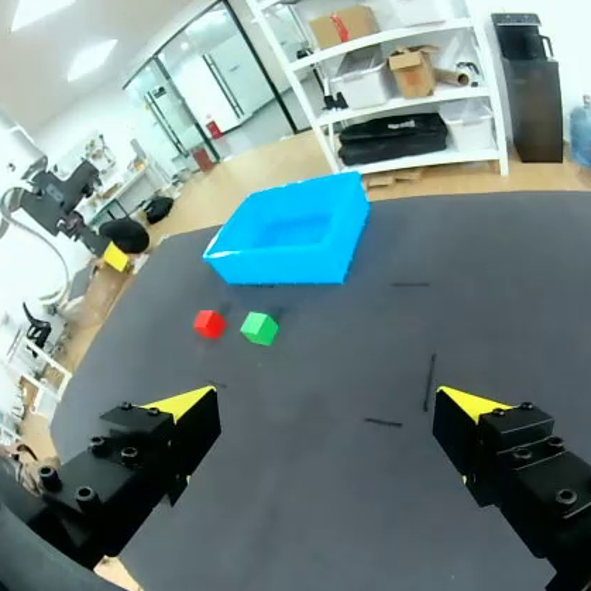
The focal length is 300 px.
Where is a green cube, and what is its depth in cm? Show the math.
Position in the image: (260, 327)
Edge pixels: (244, 321), (276, 336)
Apparent size = sqrt((276 - 244)^2 + (336 - 321)^2) = 35 px
Physical size: about 4.5 cm
Distance from the camera = focal length * physical size / apparent size = 300 * 4.5 / 35 = 38.6 cm
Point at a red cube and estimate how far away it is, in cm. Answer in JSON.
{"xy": [209, 323], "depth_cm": 40.4}
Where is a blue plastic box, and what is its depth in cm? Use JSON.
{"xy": [291, 234], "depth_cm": 51.3}
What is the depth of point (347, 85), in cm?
138.8
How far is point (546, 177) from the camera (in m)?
1.38
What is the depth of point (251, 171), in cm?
303.9
